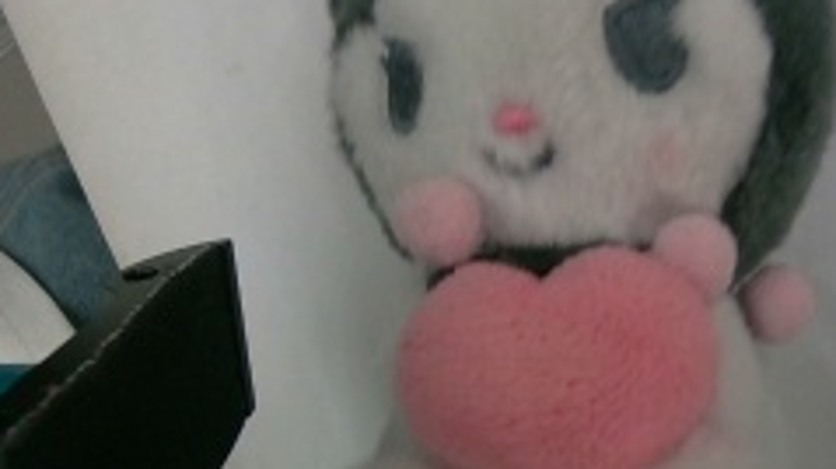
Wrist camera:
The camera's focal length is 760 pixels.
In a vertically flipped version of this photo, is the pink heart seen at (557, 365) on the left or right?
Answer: Right.
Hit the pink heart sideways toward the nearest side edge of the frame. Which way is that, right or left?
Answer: Right.
